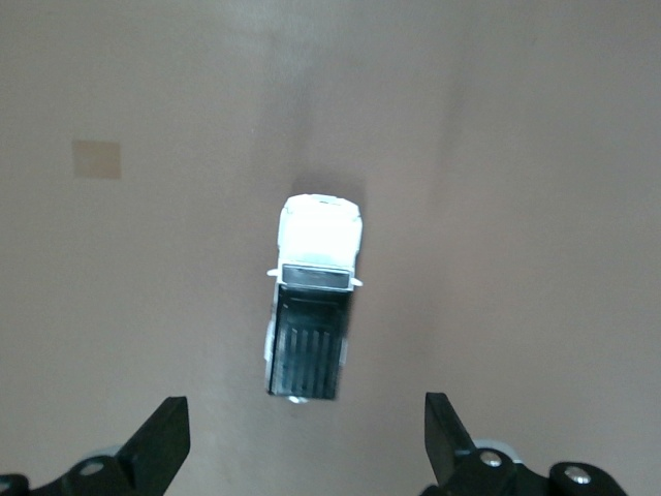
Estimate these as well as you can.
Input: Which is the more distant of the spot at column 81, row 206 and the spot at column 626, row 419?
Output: the spot at column 626, row 419
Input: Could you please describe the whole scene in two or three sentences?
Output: A small white and black model vehicle sits near the middle of a plain, greyish-beige surface. A tan square patch is visible on the surface to the upper left. Two black gripper fingers with metal screws reach in from the bottom corners.
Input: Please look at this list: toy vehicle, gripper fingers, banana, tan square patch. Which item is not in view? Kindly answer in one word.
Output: Banana
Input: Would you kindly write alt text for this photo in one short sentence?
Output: A toy vehicle on a plain surface, seen from above between two gripper fingers.
